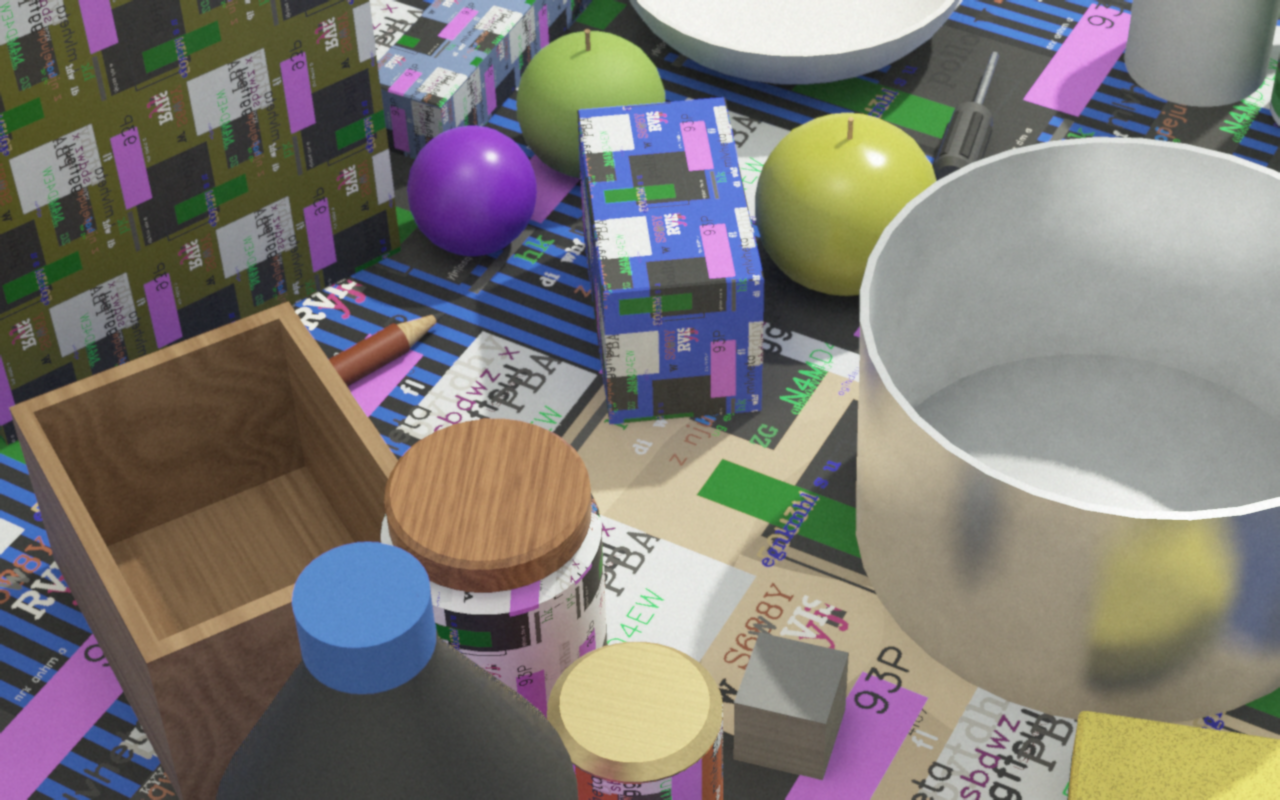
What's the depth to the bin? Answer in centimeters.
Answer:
The range from the camera to the bin is 95.4 cm.
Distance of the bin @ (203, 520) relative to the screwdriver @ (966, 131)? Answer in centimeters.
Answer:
The straight-line distance between the screwdriver @ (966, 131) and the bin @ (203, 520) is 38.8 cm.
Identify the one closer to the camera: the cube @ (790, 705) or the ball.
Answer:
Between the cube @ (790, 705) and the ball, the one more in the foreground is the cube.
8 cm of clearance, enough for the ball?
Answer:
yes
